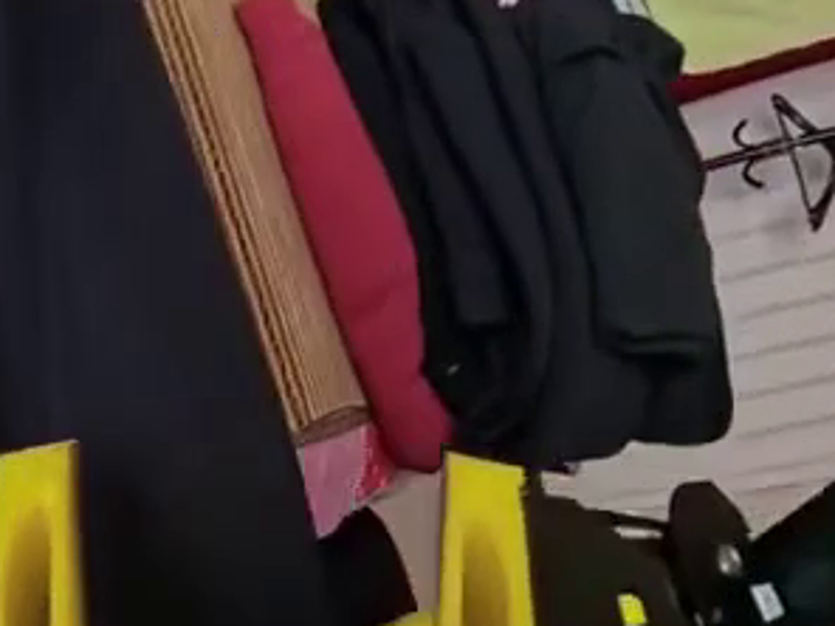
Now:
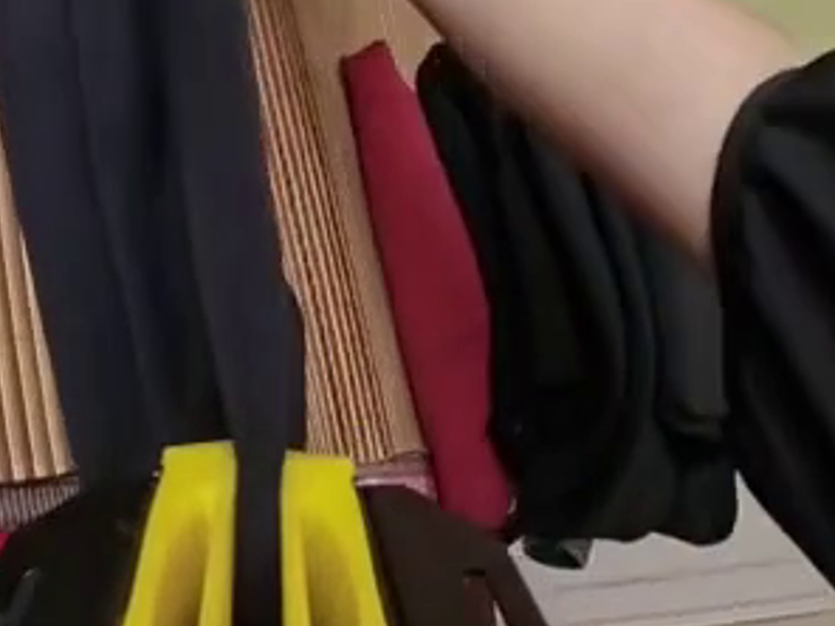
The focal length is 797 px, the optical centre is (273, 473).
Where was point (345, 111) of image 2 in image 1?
[245, 60]
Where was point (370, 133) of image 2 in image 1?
[275, 79]
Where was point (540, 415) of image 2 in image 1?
[480, 359]
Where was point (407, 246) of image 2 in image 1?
[325, 192]
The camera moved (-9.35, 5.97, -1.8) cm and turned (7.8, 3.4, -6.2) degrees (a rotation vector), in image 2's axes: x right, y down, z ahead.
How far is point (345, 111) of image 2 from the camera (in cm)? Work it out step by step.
Match in image 1: (245, 60)
Lens distortion: too large to triangulate
Estimated depth ~ 68.9 cm
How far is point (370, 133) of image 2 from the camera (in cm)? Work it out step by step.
Match in image 1: (275, 79)
Lens distortion: too large to triangulate
Estimated depth ~ 68.2 cm
